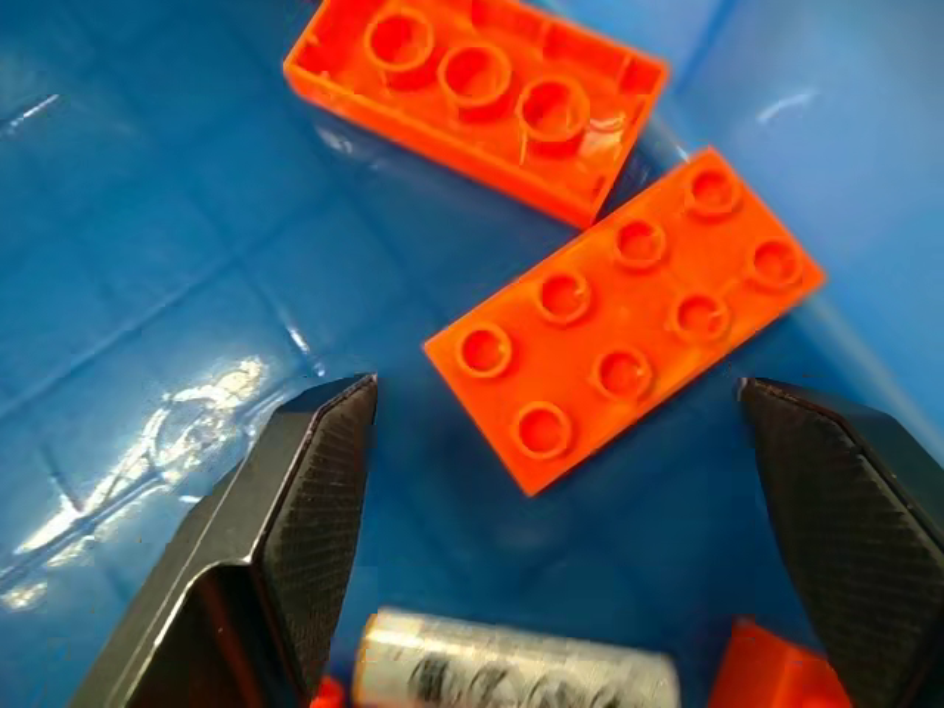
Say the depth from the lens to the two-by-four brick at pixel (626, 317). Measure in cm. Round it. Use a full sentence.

The distance from the camera to the two-by-four brick at pixel (626, 317) is 9 centimetres.

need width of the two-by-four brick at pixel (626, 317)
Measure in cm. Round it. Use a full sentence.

Measured across, the two-by-four brick at pixel (626, 317) comes to 3 centimetres.

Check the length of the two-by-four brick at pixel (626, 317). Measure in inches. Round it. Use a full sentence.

Along its longest axis, the two-by-four brick at pixel (626, 317) measures 2 inches.

